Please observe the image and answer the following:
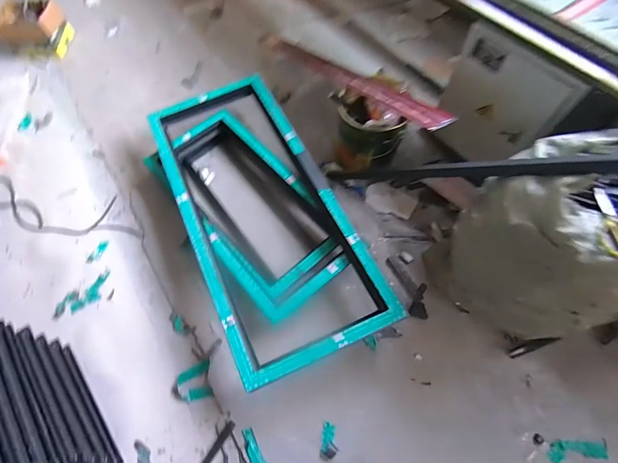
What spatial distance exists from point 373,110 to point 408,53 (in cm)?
91.0

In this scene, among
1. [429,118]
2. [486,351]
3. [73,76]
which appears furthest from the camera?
[73,76]

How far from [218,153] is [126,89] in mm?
792

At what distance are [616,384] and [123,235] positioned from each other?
201.3cm

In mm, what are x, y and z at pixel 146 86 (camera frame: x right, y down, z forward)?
(-973, -866, 1961)

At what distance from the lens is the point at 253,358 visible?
115.3 centimetres

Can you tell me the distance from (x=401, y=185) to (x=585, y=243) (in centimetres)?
86.5

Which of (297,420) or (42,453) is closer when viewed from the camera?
(42,453)

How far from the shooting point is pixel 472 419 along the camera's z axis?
1293mm

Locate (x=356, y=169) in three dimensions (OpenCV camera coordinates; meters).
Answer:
(0.213, -0.295, 1.675)

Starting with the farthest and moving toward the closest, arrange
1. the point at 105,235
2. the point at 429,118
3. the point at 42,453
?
the point at 105,235 > the point at 429,118 > the point at 42,453

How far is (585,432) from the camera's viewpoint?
128.2cm

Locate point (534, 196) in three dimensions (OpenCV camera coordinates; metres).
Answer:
(0.539, -0.085, 0.909)

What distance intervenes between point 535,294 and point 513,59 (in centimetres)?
76.2

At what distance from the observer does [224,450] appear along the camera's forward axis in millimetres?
1179

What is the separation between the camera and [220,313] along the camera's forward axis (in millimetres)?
1179

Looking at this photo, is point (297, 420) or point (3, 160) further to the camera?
point (3, 160)

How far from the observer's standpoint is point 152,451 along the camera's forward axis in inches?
45.66

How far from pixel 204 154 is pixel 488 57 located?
4.113 feet

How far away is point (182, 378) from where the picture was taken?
1.255 meters

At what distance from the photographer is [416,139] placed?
1.697 meters

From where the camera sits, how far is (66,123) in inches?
72.77
